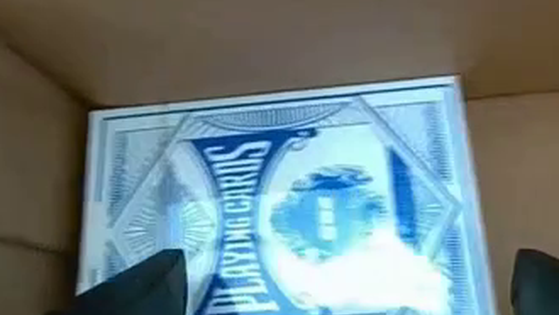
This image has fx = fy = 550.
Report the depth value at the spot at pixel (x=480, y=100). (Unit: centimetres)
13.7
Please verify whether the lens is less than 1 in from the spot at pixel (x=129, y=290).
No
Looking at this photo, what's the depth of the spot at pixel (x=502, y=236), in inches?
5.0
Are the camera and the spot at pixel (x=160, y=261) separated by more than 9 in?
No
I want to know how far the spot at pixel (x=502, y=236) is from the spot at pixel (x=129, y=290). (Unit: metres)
0.087
